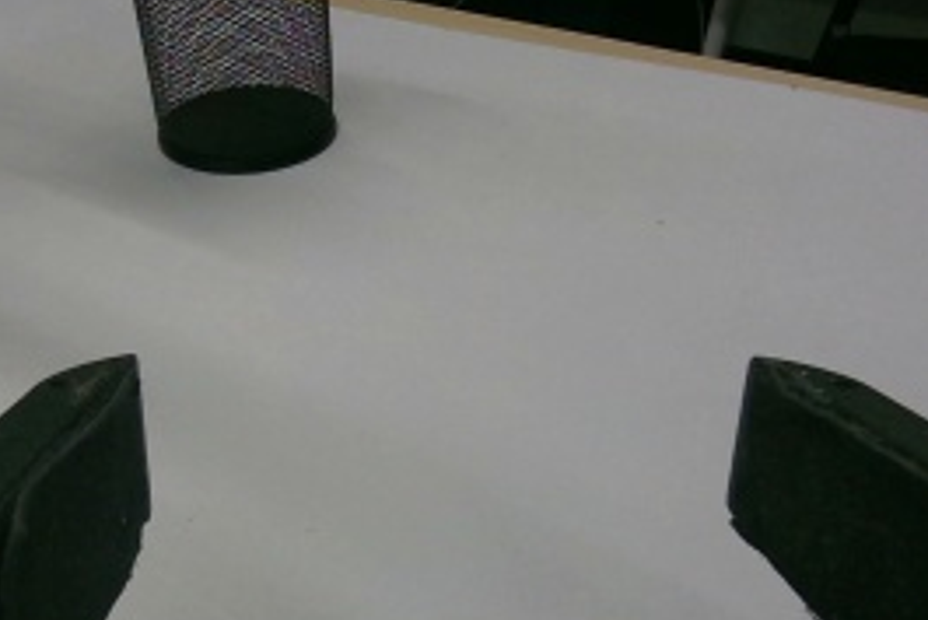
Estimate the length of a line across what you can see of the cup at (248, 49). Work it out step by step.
Actual size ≈ 7.6 cm
Opposite edges: (146, 54), (332, 45)
Size in pixels = sqrt((332 - 146)^2 + (54 - 45)^2) = 186 px
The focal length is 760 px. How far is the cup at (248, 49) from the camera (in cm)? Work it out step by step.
Distance from the camera = focal length * actual size / size in pixels = 760 * 7.6 / 186 = 31.1 cm
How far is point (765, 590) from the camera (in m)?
0.17
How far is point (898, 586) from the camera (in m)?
0.07
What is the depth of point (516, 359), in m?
0.24
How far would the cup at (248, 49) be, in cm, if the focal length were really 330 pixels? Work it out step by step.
Distance from the camera = focal length * actual size / size in pixels = 330 * 7.6 / 186 = 13.5 cm
